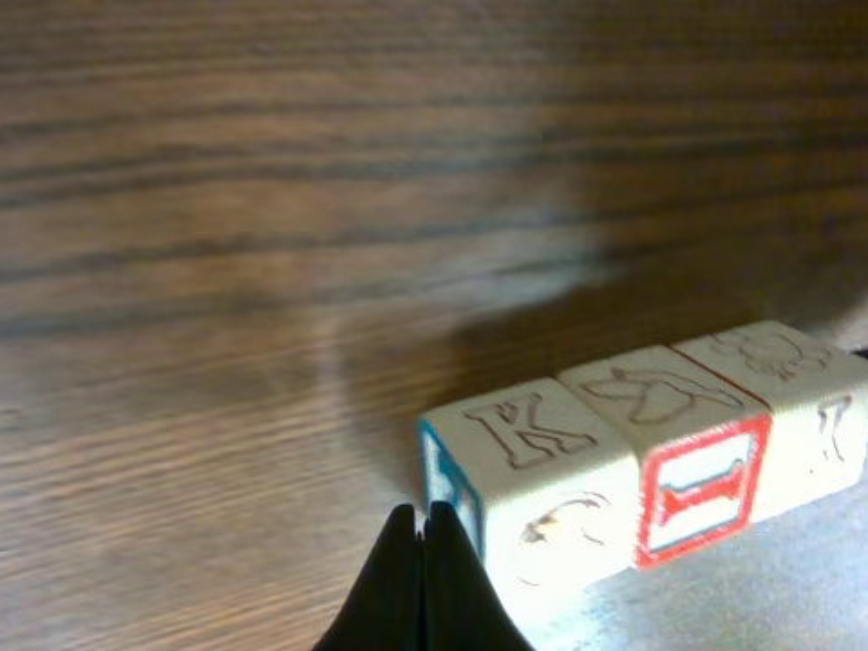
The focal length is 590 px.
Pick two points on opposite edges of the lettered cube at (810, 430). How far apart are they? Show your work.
Physical span: about 4.0 cm
Edge pixels: (761, 323), (838, 490)
Span in the image = sqrt((838 - 761)^2 + (490 - 323)^2) = 184 px
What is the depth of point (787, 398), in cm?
11.3
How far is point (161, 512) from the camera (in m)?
0.107
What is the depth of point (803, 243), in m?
0.140
